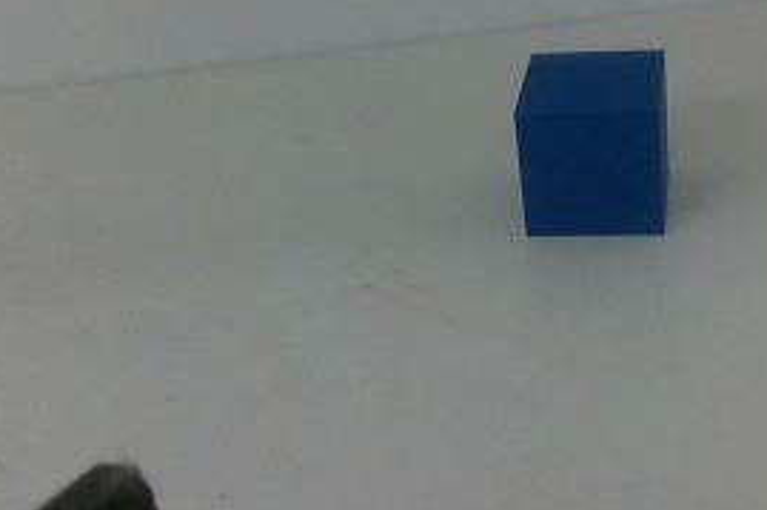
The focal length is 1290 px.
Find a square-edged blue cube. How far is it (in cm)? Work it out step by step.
Pixel: (594, 92)
Edge pixels: (588, 51), (594, 231)
Span in the image = √((594 - 588)² + (231 - 51)²) = 180 px
Actual span ≈ 6.5 cm
Distance = focal length · actual span / span in the image = 1290 · 6.5 / 180 = 46.6 cm
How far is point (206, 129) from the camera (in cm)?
57.5
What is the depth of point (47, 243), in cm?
49.8
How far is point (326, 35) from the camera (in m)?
0.636
